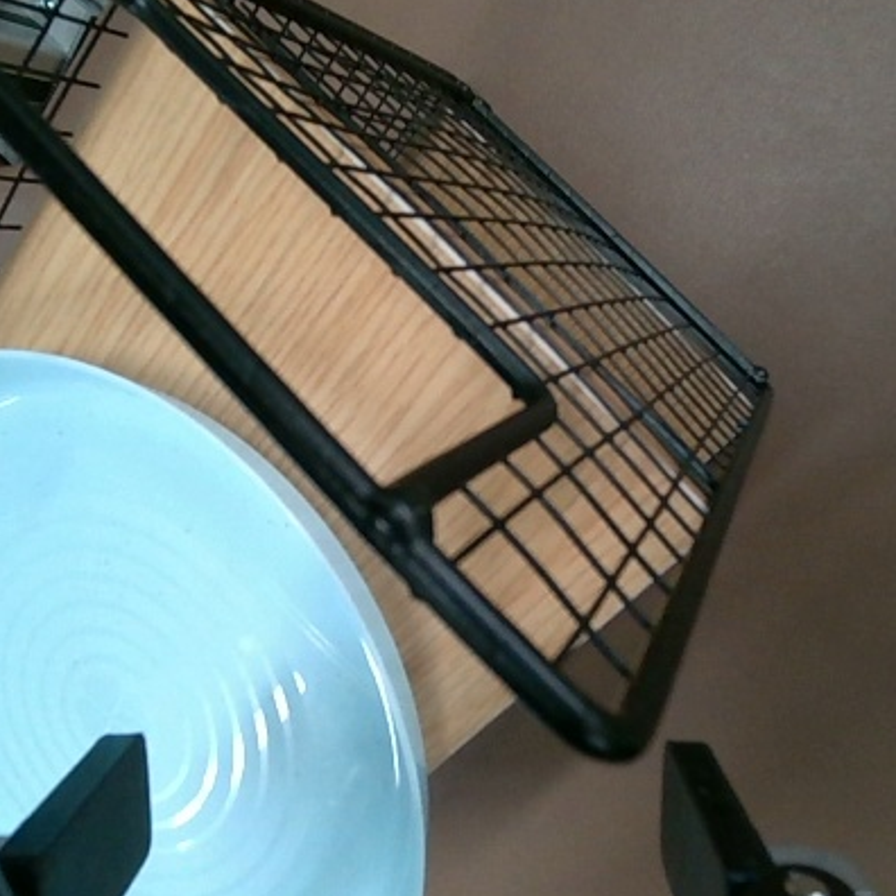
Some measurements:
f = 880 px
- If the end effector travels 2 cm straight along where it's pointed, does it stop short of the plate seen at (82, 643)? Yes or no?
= yes
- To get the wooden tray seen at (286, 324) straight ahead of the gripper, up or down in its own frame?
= up
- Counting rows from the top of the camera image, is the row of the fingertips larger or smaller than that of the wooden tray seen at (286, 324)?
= larger
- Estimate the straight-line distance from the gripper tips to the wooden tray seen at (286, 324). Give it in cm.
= 9.0
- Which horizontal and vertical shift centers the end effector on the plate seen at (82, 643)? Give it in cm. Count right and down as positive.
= -8.4, -0.4
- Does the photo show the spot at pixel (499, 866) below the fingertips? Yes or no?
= yes
